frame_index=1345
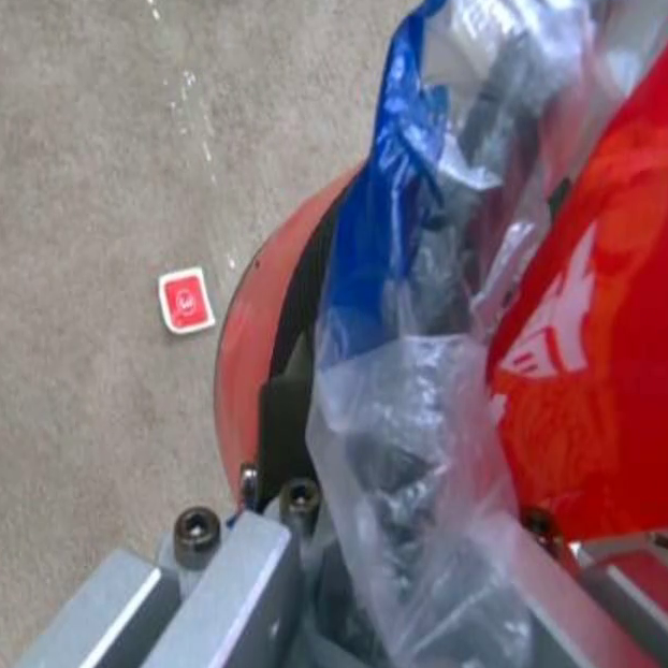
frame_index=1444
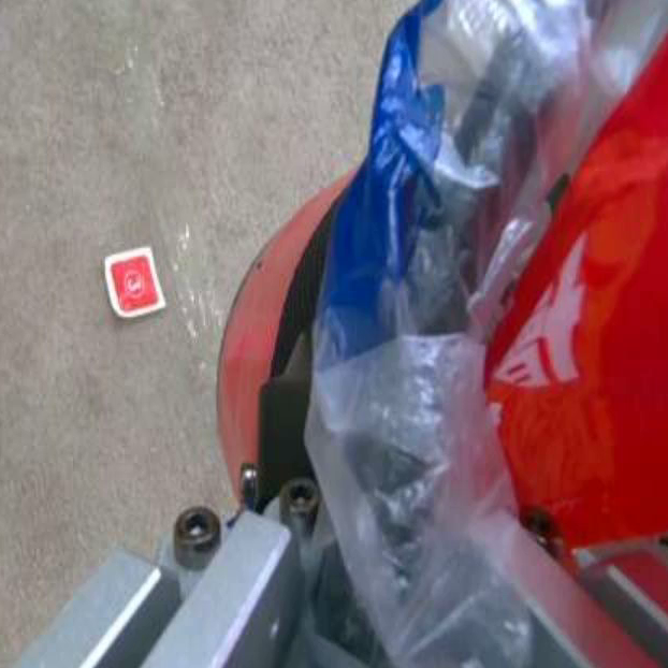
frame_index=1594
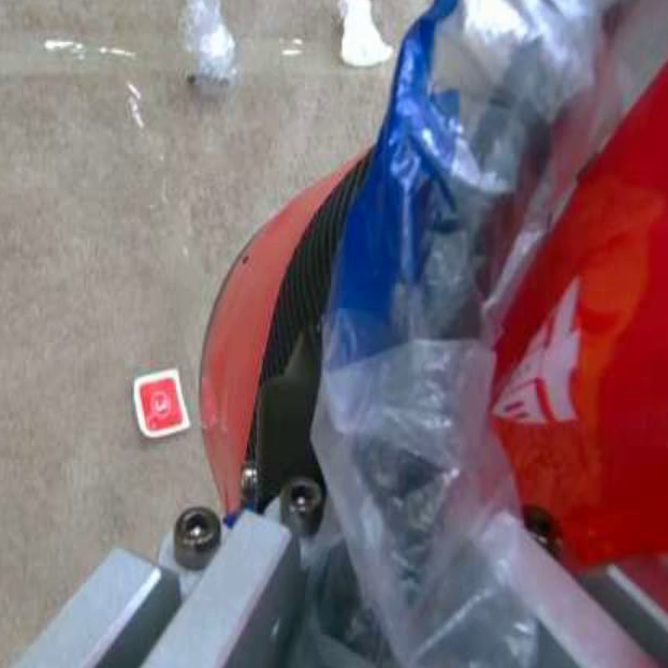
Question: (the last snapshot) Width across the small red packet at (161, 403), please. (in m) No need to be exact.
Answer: ~0.05 meters

